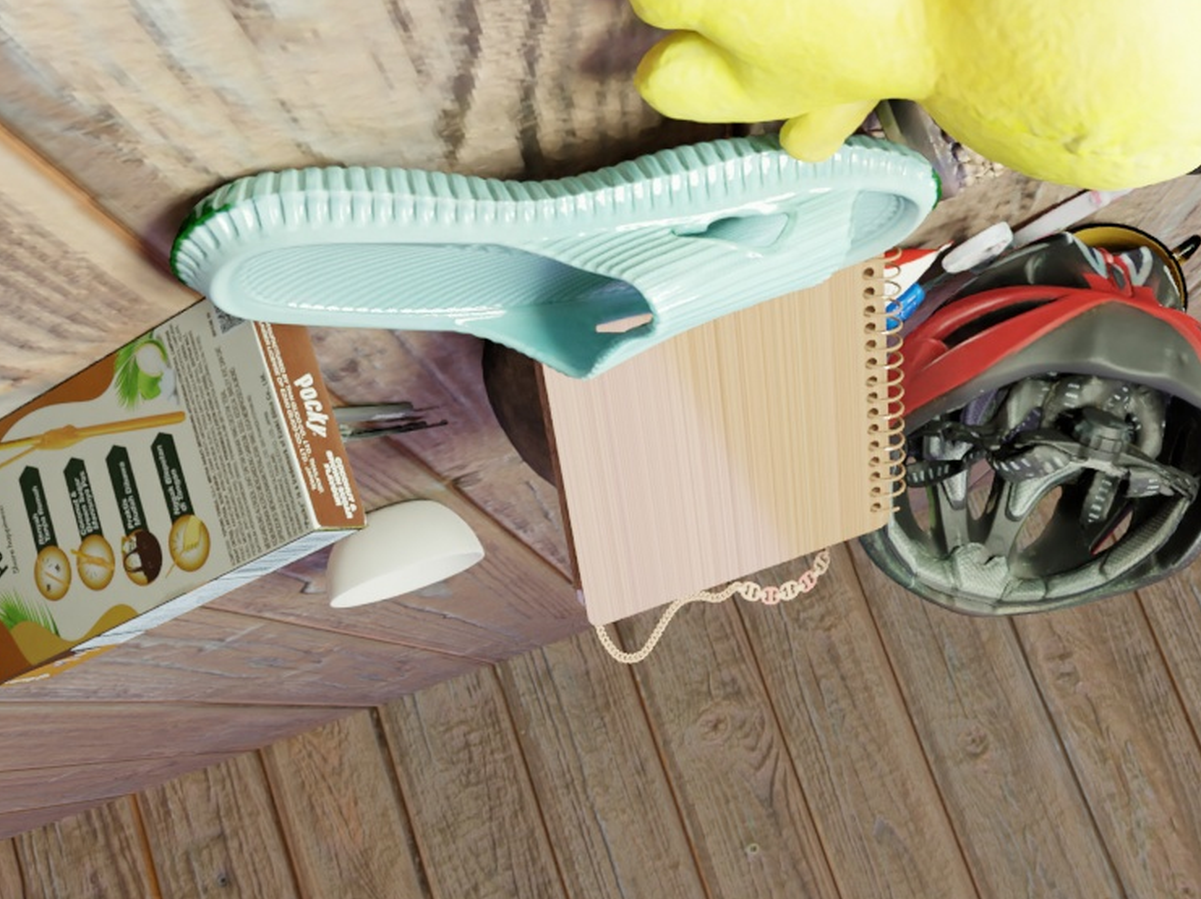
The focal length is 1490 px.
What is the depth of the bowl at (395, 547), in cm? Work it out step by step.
Edges: (326, 590), (479, 540)
Real size ≈ 11.6 cm
Apparent size = √((479 − 326)² + (590 − 540)²) = 161 px
Depth = focal length × real size / apparent size = 1490 × 11.6 / 161 = 107.4 cm
